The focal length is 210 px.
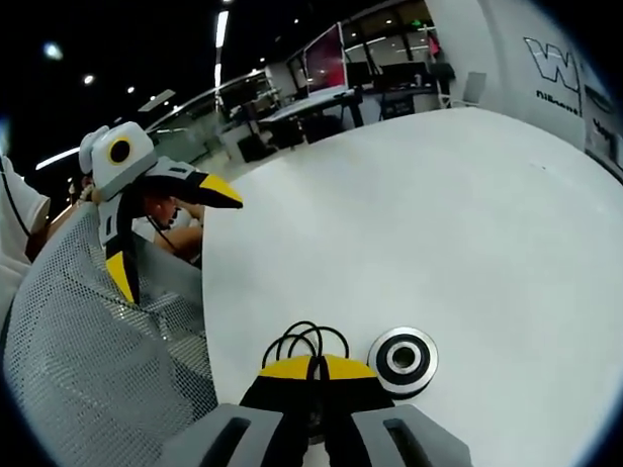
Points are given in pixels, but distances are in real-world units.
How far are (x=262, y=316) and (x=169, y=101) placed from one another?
5.951 metres

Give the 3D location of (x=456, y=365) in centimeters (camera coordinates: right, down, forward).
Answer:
(9.3, 8.2, 9.3)

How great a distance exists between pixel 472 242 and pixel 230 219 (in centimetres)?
33.3

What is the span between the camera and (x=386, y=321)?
13.6cm

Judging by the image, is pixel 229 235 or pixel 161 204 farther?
pixel 229 235

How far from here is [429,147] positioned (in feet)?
1.156

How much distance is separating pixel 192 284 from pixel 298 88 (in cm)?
586.2

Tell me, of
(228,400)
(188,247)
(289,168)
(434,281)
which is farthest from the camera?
(188,247)

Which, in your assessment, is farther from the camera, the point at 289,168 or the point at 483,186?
the point at 289,168

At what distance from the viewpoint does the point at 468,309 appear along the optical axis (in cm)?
11.8

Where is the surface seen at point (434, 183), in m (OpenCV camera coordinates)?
(0.165, -0.071, 0.251)

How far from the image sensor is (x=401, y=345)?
0.102m

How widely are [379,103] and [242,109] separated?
100.16 inches

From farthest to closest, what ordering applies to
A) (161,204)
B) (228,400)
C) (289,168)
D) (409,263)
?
(289,168), (161,204), (409,263), (228,400)

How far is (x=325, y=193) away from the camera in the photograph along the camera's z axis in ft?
0.994

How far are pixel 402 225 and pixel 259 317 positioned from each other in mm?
164

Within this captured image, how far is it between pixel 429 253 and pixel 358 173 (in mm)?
194

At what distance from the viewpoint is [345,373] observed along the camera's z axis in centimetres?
7.9

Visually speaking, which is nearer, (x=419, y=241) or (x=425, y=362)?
(x=425, y=362)

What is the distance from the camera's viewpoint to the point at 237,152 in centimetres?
356.0

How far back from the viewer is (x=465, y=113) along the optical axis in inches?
22.47

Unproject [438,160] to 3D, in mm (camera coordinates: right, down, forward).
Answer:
(213, -128, 302)

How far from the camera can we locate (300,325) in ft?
0.506
